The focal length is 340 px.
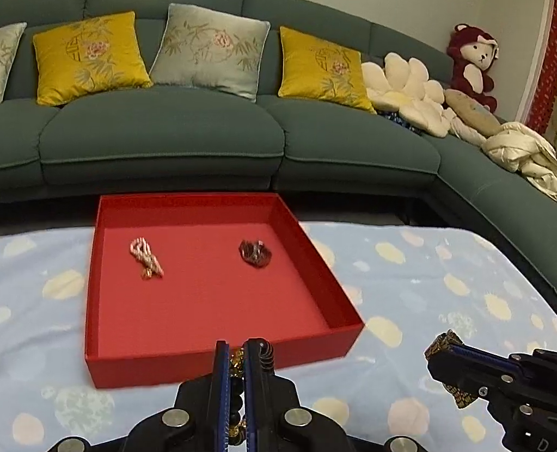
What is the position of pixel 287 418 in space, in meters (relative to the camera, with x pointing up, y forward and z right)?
(-0.048, 0.075, 0.003)

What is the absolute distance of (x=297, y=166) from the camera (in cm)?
104.6

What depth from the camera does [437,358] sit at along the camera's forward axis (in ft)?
0.548

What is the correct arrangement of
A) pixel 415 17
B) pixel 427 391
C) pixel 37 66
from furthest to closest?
pixel 415 17 > pixel 37 66 > pixel 427 391

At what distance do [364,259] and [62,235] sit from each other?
41.4 cm

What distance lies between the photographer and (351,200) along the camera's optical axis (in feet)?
5.034

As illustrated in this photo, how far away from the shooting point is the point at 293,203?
4.522ft

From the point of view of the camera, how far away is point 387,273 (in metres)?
0.458

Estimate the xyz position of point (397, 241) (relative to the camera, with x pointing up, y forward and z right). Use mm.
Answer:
(-22, 538, 198)

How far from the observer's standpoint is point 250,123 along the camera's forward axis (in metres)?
0.984

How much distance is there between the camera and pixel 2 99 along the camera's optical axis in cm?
89.6

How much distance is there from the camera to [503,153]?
3.935ft

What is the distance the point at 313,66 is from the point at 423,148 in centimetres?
55.5

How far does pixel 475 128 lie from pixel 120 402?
1982 mm

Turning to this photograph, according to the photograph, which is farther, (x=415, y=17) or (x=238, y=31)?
(x=415, y=17)

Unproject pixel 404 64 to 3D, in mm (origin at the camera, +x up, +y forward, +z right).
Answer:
(858, 1544, 674)

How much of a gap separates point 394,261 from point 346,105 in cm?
103.3

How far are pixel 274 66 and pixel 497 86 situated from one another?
65.27 inches

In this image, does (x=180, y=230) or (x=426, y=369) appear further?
(x=180, y=230)

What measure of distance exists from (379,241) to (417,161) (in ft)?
2.722

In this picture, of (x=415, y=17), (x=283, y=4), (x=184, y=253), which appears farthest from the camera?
(x=415, y=17)

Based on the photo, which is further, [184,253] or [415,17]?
[415,17]

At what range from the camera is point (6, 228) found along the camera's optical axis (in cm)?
89.4
